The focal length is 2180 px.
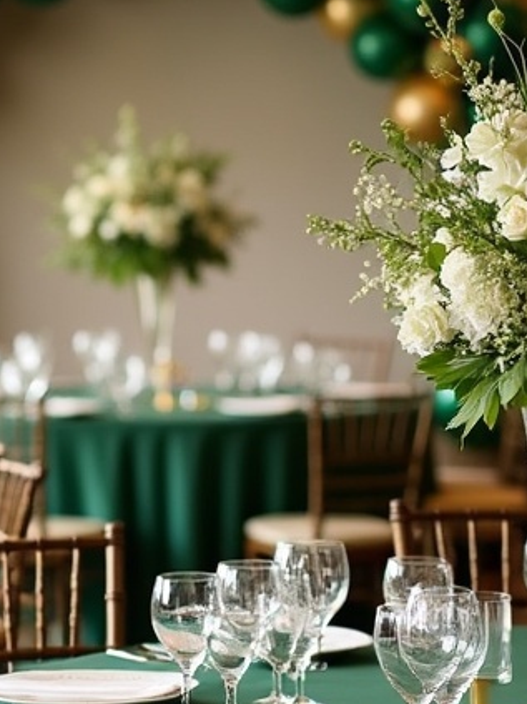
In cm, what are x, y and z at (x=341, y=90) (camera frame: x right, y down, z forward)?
(35, -117, 984)

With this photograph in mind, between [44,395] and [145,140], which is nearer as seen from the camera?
[44,395]

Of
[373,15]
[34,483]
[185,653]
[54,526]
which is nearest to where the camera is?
[185,653]

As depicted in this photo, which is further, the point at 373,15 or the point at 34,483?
the point at 373,15

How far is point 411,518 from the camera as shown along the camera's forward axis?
4.03 metres

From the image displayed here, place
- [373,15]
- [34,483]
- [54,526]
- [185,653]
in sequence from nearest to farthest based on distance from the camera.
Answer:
[185,653] → [34,483] → [54,526] → [373,15]

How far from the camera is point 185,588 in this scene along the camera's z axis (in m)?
2.88

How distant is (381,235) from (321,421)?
403 centimetres

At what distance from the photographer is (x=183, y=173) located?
778cm

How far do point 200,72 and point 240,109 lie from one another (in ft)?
0.80

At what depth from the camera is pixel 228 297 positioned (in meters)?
9.86

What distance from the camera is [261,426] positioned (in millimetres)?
7134

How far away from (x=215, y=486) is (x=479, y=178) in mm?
4252

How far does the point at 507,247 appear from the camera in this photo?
289 centimetres

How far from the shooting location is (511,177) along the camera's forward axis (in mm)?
2864

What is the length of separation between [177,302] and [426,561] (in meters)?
6.84

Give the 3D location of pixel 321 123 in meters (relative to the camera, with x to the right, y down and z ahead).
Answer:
(0.26, -1.02, 9.84)

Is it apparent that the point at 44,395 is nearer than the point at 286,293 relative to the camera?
Yes

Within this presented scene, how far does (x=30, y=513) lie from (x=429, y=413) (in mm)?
2815

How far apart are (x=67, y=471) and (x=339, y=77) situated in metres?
3.34

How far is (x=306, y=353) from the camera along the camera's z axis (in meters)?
8.13

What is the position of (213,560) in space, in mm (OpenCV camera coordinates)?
(-162, 675, 7099)

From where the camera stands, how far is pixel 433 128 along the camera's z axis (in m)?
8.96
